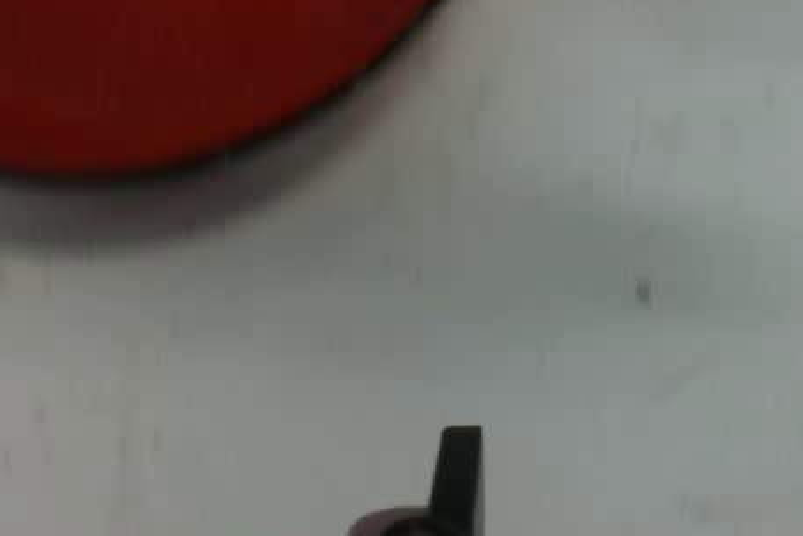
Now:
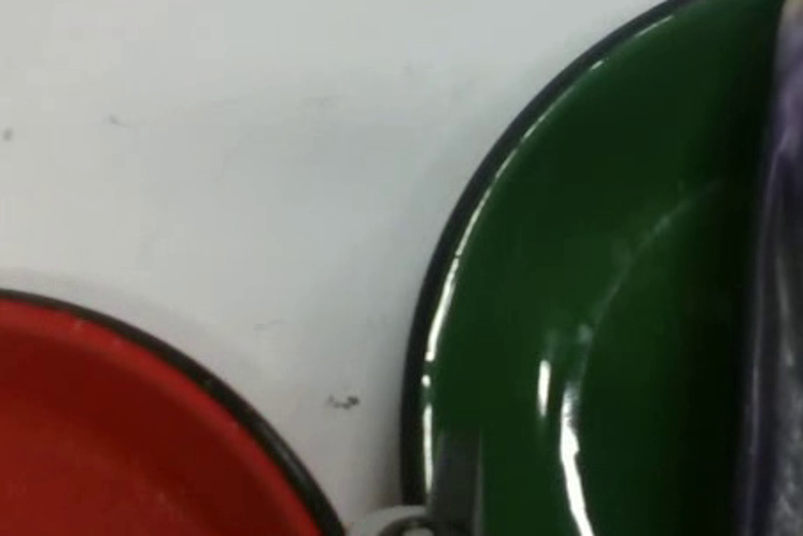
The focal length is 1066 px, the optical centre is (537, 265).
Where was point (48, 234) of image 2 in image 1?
out of view
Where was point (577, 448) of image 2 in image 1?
out of view
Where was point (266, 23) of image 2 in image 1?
out of view
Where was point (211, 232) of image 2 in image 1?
out of view
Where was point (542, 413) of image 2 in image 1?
out of view
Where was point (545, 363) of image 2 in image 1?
out of view
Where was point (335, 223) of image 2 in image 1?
out of view
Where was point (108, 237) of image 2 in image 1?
out of view
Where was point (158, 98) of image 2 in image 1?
out of view
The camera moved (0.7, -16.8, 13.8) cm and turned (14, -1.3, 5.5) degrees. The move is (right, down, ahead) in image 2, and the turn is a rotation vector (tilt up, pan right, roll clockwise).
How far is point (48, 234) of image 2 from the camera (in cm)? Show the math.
Same point in image 1: out of view, so can't triangulate
Estimated depth ≈ 28.1 cm
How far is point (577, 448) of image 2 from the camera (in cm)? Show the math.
Same point in image 1: out of view, so can't triangulate
Estimated depth ≈ 24.3 cm
